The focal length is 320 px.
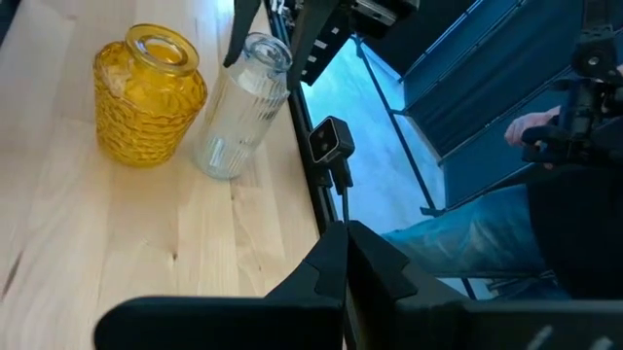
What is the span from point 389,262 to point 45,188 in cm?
24.5

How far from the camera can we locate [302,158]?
1.255 ft

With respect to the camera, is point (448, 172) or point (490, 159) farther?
point (448, 172)

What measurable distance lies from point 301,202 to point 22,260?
22.4cm

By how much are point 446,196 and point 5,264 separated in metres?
2.469

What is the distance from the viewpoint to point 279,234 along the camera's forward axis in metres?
0.302

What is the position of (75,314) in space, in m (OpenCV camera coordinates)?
(-0.143, 0.081, 0.186)

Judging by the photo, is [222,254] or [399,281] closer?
[399,281]

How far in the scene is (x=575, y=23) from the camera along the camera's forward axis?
1.871 m

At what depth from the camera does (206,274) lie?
0.796 feet

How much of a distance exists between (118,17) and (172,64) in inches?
7.74

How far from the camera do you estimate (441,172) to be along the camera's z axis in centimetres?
251.3

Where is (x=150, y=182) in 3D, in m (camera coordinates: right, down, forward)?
(-0.134, 0.003, 0.257)

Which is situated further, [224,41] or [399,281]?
[224,41]

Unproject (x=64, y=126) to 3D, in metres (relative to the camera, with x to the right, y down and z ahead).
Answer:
(-0.193, -0.040, 0.241)

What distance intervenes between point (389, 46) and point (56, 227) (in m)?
3.155

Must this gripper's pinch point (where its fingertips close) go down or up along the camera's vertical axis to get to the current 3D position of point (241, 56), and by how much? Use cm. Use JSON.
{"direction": "up", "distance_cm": 10.7}

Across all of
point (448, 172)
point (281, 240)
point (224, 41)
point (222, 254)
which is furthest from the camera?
point (448, 172)

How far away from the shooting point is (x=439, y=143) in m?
2.603

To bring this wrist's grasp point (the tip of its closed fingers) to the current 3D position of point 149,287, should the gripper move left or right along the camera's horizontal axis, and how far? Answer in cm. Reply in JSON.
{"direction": "left", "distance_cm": 12.4}

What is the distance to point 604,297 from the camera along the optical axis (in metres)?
0.463

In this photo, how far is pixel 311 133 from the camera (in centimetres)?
38.1

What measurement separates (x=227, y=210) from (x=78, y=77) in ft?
0.566

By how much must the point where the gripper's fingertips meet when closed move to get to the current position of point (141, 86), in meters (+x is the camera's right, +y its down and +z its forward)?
(-0.124, -0.080, 0.096)

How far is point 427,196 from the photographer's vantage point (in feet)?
7.110

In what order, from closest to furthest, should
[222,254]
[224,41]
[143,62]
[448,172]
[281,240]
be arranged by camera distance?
[143,62], [222,254], [281,240], [224,41], [448,172]

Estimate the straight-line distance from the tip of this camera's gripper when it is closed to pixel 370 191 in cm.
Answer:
172.8
